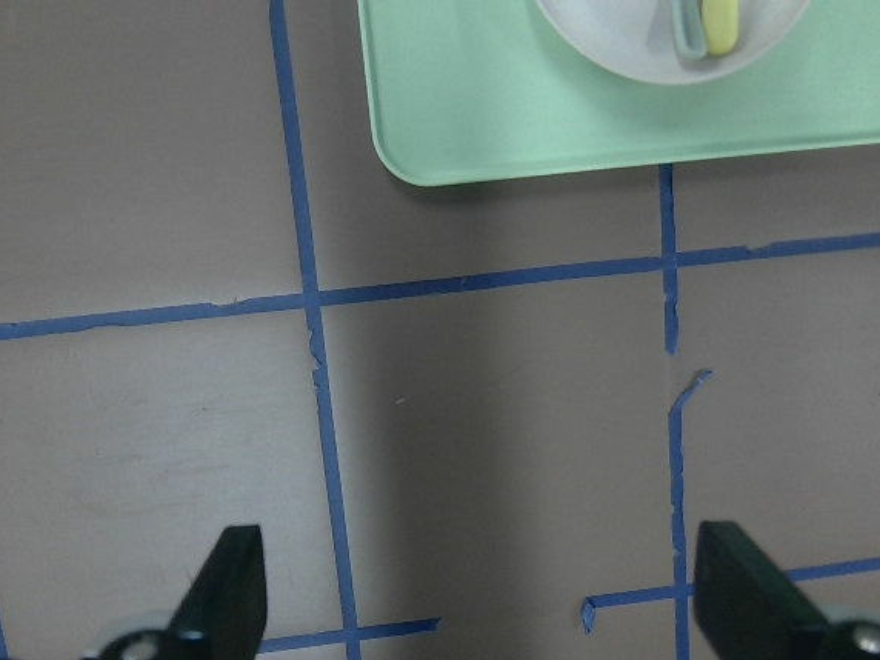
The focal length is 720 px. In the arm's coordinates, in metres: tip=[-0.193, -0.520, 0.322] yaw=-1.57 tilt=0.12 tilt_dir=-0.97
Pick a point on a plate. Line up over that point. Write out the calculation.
Plate: pixel (623, 34)
Where the gripper would land: (408, 358)
Offset right in the picture ≈ 0.137 m
Offset up in the picture ≈ 0.201 m
Picture right, in the arm's axes = (cos(yaw), sin(yaw)) = (cos(-1.57), sin(-1.57)) = (0.001, -1.000)
Picture up, in the arm's axes = (-sin(yaw), cos(yaw)) = (1.000, 0.001)
Move = offset right × picture right + offset up × picture up = 0.137 × (0.001, -1.000) + 0.201 × (1.000, 0.001) = (0.201, -0.137) m
Target = tip + move = (-0.193, -0.520) + (0.201, -0.137) = (0.008, -0.657) m
Distance to move = √(0.201² + (-0.137)²) = 0.243 m
Lined up before moving (within 0.02 m)? 0.243 ≥ 0.02, so no
